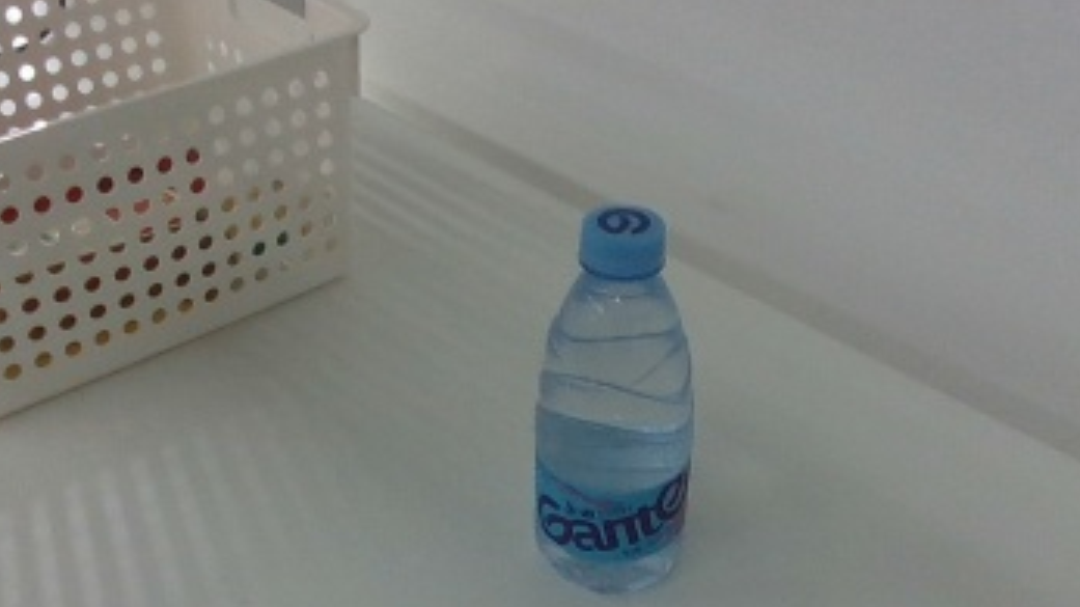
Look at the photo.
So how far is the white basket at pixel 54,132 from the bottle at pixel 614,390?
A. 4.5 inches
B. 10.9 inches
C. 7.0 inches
B

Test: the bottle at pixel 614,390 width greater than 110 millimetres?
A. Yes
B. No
B

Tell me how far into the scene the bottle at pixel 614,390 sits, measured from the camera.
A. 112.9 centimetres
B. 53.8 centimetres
B

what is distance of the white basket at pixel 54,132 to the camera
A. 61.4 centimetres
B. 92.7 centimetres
A

